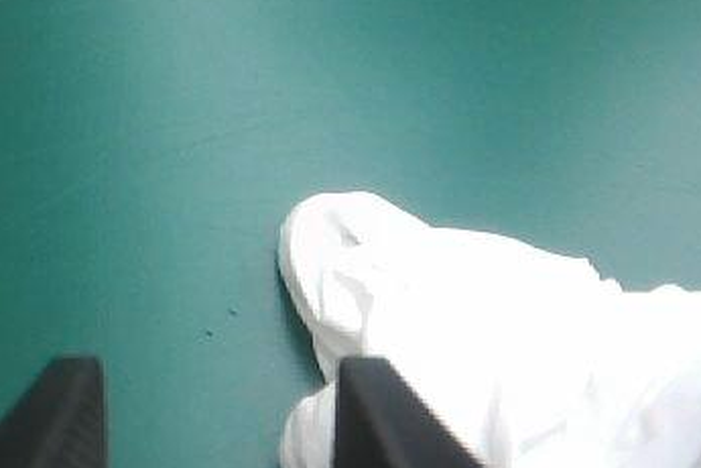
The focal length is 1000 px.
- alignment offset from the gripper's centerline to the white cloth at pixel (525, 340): Right 11.8 centimetres; down 12.9 centimetres.
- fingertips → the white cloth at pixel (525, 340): 29.3 centimetres.
